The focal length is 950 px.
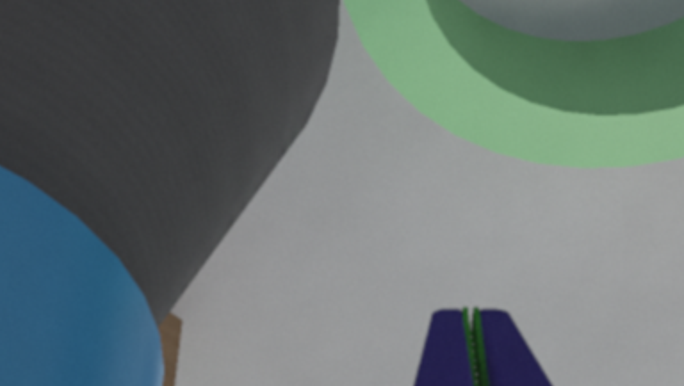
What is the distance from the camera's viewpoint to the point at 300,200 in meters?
0.212

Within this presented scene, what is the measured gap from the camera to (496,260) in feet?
0.749

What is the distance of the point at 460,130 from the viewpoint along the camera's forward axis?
0.169 metres

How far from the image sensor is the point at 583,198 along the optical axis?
0.215 m

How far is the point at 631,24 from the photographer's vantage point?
7.23 inches
